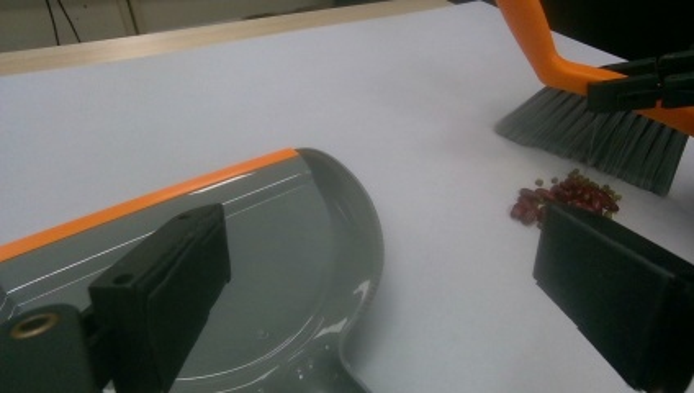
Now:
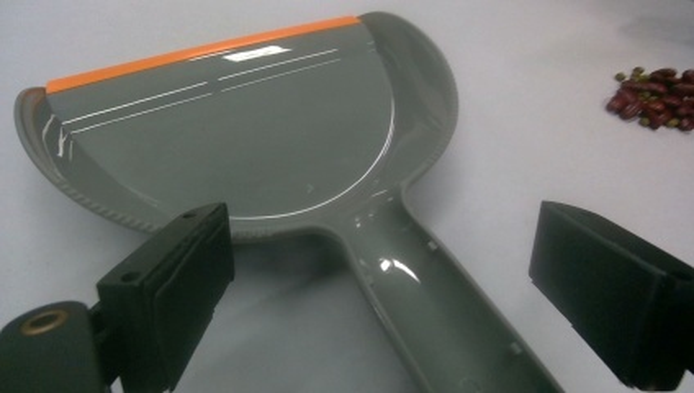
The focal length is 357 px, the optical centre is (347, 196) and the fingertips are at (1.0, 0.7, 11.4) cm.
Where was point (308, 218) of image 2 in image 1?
[258, 371]
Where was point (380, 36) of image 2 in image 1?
[317, 168]
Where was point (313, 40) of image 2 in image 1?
[262, 173]
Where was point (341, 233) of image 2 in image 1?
[286, 385]
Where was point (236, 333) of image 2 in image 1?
out of view
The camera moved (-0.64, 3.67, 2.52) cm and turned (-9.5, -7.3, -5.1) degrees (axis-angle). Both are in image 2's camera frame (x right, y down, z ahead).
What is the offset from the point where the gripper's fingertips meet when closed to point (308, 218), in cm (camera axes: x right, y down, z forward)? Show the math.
In image 1: (258, 371)
Lens distortion: small
With the camera's turn undone = (258, 371) rotated by (9.5, 7.3, 5.1) degrees = (298, 294)
Parallax in y = 294 − 218 = 76 px
Pixels from centre = 294 − 196 = 98 px
Depth = (focal length × move down − pixels from centre × move ahead) ÷ parallax = (357 × 3.67 − 98 × 2.52) ÷ 76 = (1310.19 − 246.96) ÷ 76 = 1063.23 ÷ 76 = 14.0 cm
Right of the camera = (x − centre x) × depth ÷ focal length = (308 − 347) × 14.0 ÷ 357 = -1.5 cm
Down from the camera = (y − centre y) × depth ÷ focal length = (218 − 196) × 14.0 ÷ 357 = 0.9 cm
Offset = (right, down, depth) − fingertips = (-1.5, 0.9, 14.0) − (1.0, 0.7, 11.4) = (-2.5, 0.2, 2.6) cm
If I closed now, would that point be between the fingertips? no
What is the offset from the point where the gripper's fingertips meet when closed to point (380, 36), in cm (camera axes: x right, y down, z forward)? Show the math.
In image 1: (317, 168)
Lens distortion: small
With the camera's turn undone = (317, 168) rotated by (9.5, 7.3, 5.1) degrees = (368, 107)
Parallax in y = 107 − 36 = 71 px
Pixels from centre = 107 − 196 = -89 px
Depth = (focal length × move down − pixels from centre × move ahead) ÷ parallax = (357 × 3.67 − (-89) × 2.52) ÷ 71 = (1310.19 − (-224.28)) ÷ 71 = 1534.47 ÷ 71 = 21.6 cm
Right of the camera = (x − centre x) × depth ÷ focal length = (380 − 347) × 21.6 ÷ 357 = 2.0 cm
Down from the camera = (y − centre y) × depth ÷ focal length = (36 − 196) × 21.6 ÷ 357 = -9.7 cm
Offset = (right, down, depth) − fingertips = (2.0, -9.7, 21.6) − (1.0, 0.7, 11.4) = (1.0, -10.4, 10.2) cm
If I closed now, would that point be between the fingertips? no
